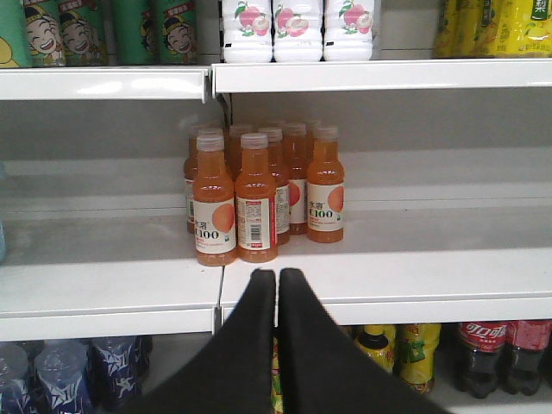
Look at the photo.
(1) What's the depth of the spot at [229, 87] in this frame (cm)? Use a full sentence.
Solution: Measured from the camera, the spot at [229, 87] is 45.8 centimeters away.
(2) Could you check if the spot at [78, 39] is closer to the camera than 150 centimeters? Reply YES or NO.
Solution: YES
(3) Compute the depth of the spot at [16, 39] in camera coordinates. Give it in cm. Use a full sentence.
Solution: From the lens, the spot at [16, 39] is about 48.2 centimeters away.
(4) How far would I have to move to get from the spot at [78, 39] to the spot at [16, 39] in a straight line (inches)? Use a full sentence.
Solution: A straight line from the spot at [78, 39] to the spot at [16, 39] would be 6.3 inches long.
